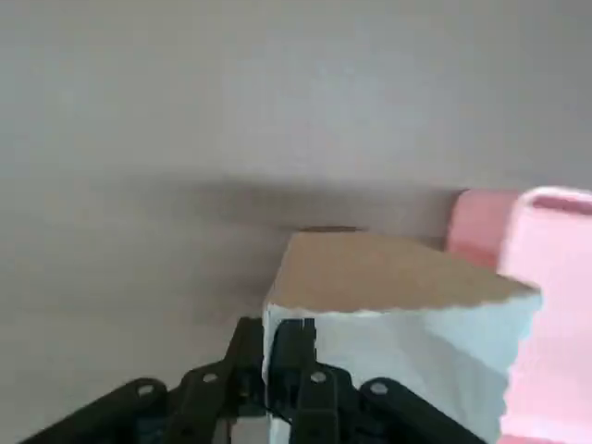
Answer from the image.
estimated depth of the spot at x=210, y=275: 30.9 centimeters.
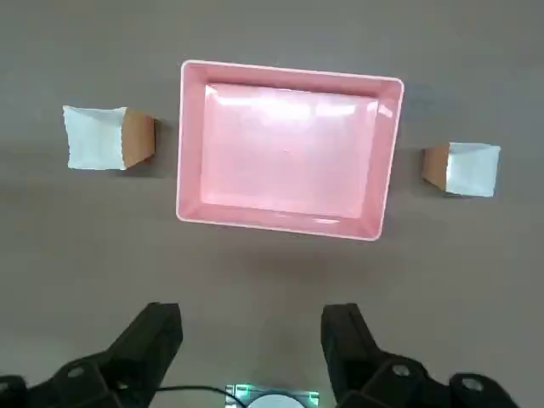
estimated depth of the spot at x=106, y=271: 65.5 centimeters.
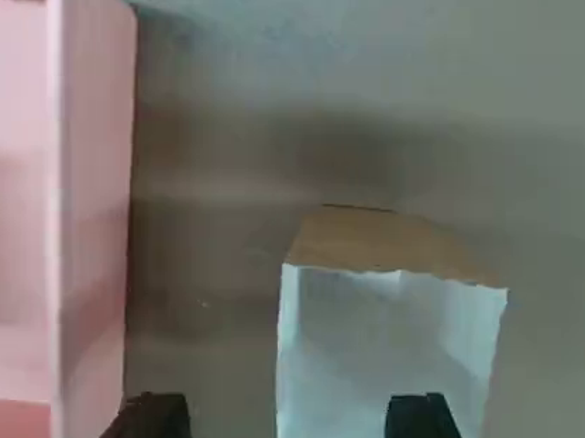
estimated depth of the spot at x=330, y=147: 26.7 centimeters.
